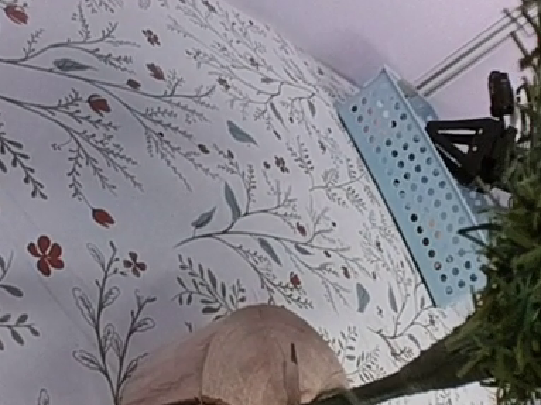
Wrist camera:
Input: The spot at (437, 328) is how far from the camera? Tell me briefly.
Output: From where the picture was taken, the spot at (437, 328) is about 47.9 cm away.
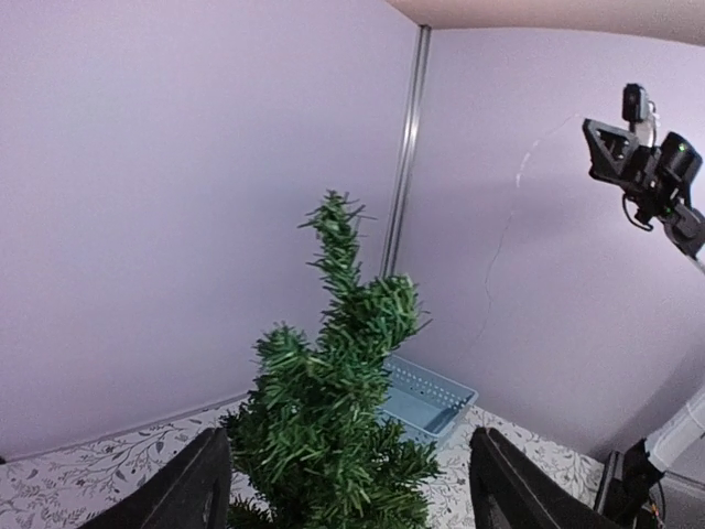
Input: The spot at (65, 468) is how far from the camera? Tell me briefly.
Output: From where the picture was taken, the spot at (65, 468) is about 42.8 cm away.
